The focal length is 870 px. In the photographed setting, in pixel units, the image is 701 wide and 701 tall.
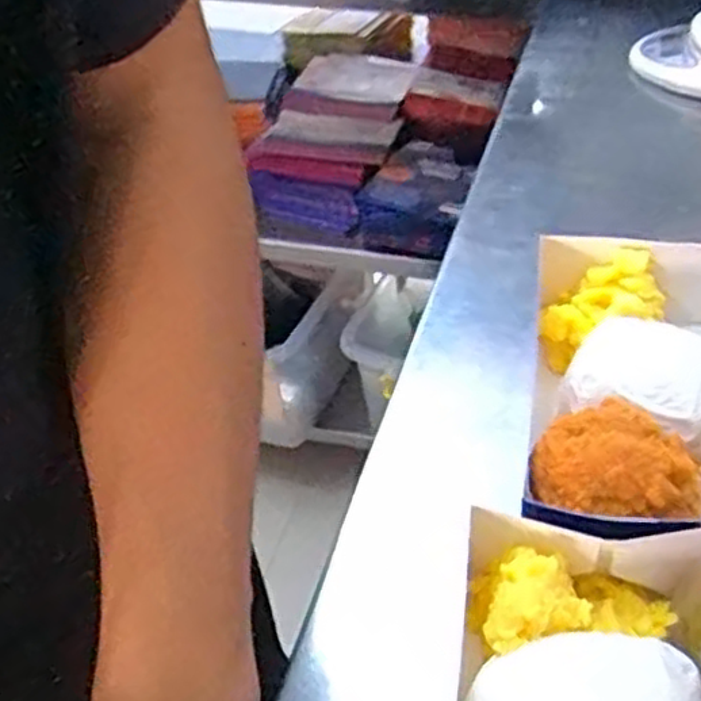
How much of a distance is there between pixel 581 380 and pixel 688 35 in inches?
16.34

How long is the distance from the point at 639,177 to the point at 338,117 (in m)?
0.516

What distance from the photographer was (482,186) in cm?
61.1

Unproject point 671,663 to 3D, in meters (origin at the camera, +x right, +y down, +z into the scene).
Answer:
(0.117, 0.114, 0.296)

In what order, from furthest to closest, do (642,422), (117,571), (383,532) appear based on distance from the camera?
(383,532), (642,422), (117,571)

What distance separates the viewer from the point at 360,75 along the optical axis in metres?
1.403

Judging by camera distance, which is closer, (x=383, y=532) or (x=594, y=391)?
(x=594, y=391)

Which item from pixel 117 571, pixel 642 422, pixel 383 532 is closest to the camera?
pixel 117 571

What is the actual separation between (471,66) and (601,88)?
1.441 ft

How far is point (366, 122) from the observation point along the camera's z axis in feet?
4.361

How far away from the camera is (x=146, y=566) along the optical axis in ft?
1.014

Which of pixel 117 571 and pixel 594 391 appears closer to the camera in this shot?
pixel 117 571

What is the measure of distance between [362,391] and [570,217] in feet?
1.323

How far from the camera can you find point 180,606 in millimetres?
302

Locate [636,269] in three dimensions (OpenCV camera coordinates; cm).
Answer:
(15.2, -4.2, 45.3)

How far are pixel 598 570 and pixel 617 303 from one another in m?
0.165

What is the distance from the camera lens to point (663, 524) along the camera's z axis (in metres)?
0.320

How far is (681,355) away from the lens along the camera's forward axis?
1.318 ft

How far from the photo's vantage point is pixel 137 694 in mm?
295

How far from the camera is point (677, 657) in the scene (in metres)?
0.303

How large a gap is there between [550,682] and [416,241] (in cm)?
86.1

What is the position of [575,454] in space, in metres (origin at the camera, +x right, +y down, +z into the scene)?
(0.092, 0.043, 0.346)
